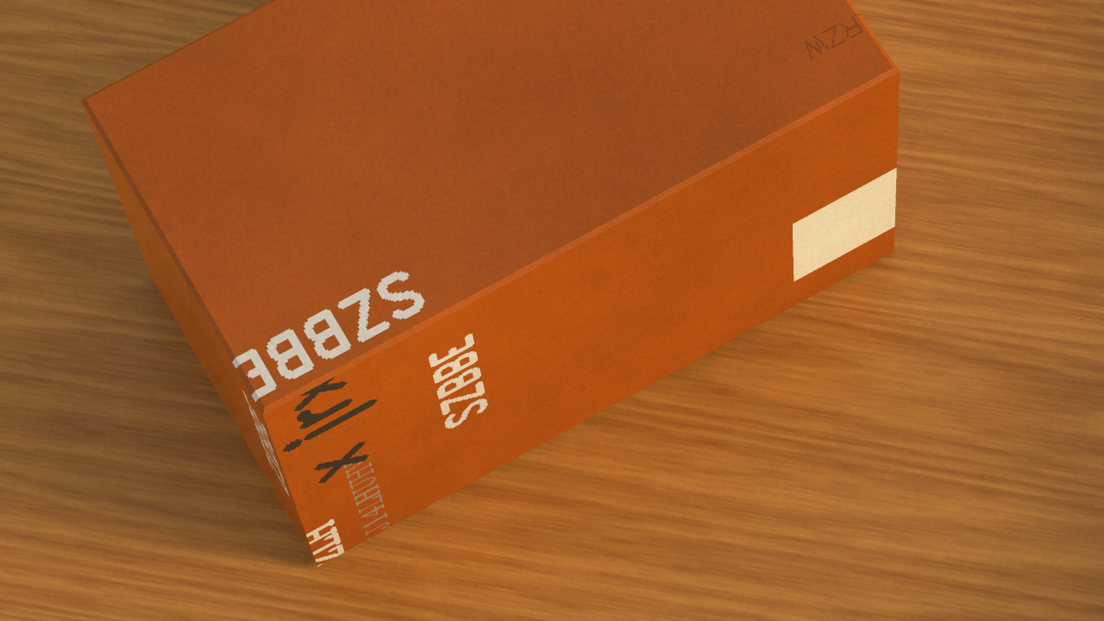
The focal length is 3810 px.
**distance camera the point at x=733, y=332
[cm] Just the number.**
68.3

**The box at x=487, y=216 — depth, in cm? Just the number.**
62.0

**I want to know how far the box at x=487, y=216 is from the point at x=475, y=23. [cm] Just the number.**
3.6

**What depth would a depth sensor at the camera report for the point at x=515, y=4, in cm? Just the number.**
63.6

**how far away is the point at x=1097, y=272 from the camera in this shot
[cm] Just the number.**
68.7

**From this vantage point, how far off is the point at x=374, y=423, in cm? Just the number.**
63.5

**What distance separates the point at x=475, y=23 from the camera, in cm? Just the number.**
63.5

